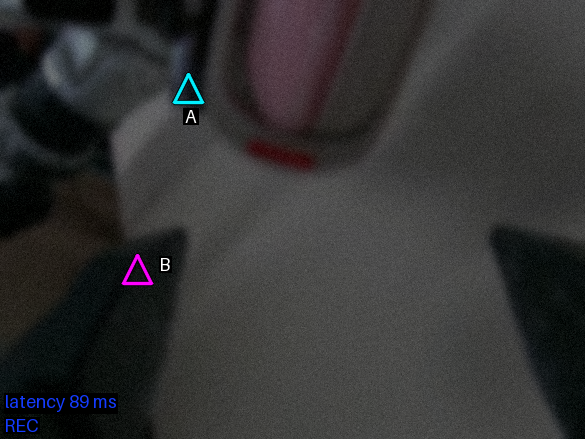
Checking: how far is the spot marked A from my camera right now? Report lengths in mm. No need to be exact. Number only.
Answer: 179
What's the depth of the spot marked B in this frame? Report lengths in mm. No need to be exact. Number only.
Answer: 73
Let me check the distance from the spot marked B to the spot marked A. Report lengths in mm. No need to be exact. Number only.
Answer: 122
